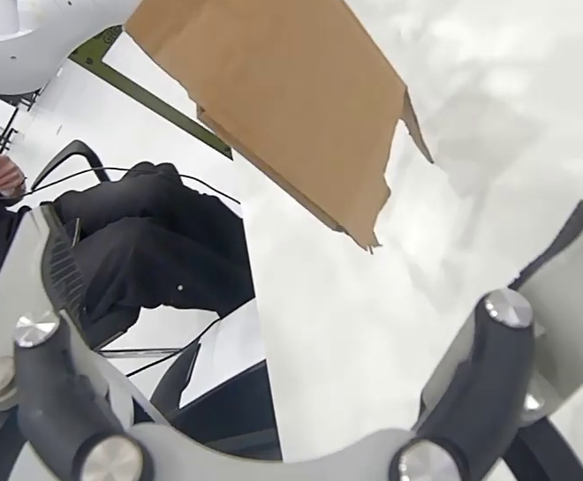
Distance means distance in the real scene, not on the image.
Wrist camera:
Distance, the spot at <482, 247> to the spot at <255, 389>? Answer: roughly 547 mm
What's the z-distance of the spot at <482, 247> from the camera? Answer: roughly 245 mm
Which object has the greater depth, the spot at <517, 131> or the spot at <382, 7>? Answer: the spot at <382, 7>
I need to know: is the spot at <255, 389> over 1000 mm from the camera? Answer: nope
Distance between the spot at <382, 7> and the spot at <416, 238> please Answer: roughly 249 mm
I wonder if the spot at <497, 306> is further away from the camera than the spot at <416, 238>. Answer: nope
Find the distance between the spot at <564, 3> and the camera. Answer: roughly 247 mm
